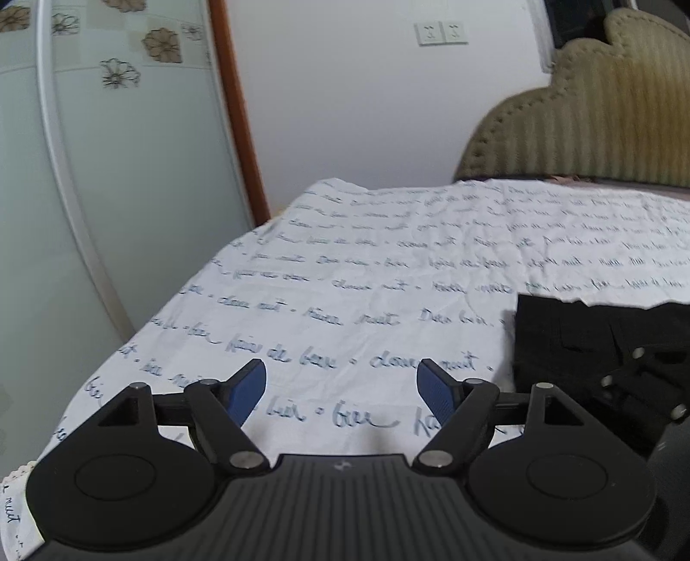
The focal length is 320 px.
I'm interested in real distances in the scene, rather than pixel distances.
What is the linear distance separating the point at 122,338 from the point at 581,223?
100.0 centimetres

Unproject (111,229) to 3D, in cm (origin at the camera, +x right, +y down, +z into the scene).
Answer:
(-55.1, -13.9, 62.0)

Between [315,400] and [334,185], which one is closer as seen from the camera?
[315,400]

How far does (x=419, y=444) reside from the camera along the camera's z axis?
0.208 metres

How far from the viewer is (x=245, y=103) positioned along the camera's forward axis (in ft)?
3.520

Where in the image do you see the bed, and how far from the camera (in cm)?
(388,268), 44.3 cm

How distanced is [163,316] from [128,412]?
367mm

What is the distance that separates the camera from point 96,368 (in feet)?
1.772

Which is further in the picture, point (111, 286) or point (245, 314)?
point (111, 286)

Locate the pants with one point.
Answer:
(574, 341)

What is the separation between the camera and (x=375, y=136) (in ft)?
3.481

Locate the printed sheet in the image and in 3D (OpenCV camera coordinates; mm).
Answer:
(345, 302), at (4, 17, 384)

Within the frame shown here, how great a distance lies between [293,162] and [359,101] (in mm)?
345

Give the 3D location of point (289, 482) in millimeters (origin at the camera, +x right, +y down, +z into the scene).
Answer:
(-10, 35, 50)

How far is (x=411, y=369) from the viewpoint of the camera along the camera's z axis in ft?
0.903

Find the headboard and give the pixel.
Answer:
(595, 117)

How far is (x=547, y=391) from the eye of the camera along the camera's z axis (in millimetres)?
81

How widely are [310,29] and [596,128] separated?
1104mm

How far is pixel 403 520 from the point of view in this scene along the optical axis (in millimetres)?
41

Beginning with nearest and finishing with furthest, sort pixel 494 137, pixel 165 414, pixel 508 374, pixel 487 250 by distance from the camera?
1. pixel 165 414
2. pixel 508 374
3. pixel 487 250
4. pixel 494 137

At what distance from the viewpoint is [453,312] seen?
1.105ft
